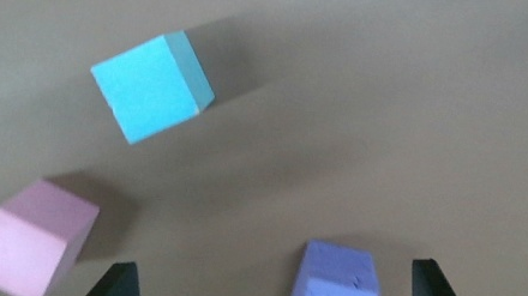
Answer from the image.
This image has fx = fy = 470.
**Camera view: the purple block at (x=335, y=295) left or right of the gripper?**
right

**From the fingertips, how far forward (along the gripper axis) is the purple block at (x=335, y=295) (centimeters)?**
19.0

